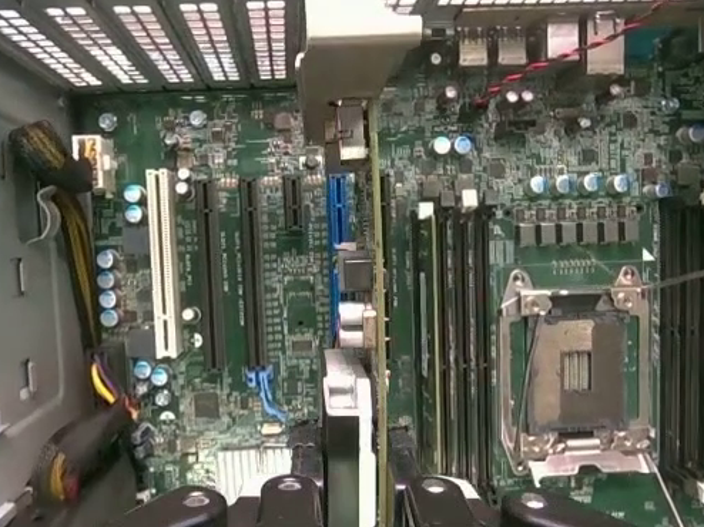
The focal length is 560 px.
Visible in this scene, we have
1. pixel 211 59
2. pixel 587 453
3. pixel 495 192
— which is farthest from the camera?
pixel 587 453

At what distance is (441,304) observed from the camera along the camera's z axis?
0.897 feet

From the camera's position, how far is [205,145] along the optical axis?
0.860ft

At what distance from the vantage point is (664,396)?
0.29 meters

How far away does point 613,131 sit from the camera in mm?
283

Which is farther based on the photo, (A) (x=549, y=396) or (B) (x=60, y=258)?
(A) (x=549, y=396)

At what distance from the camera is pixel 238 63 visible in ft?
0.74

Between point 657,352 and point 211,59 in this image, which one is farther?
point 657,352

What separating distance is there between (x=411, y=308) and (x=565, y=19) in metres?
0.14

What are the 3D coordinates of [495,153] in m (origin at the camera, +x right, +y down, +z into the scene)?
(0.069, -0.053, 0.277)

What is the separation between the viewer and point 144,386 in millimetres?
253

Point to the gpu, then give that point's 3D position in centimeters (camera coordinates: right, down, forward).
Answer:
[352, 403], at (0.0, 3.4, 13.4)

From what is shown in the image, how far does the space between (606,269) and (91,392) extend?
0.848 feet

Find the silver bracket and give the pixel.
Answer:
[347,26]

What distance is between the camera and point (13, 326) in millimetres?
195

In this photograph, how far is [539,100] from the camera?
0.909 ft

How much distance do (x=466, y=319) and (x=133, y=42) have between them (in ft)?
0.62

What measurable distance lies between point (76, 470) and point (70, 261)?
9.4 centimetres

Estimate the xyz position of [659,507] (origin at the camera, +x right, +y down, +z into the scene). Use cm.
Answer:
(15.7, 12.5, 29.3)

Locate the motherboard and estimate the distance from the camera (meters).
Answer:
[225,282], 0.265 meters
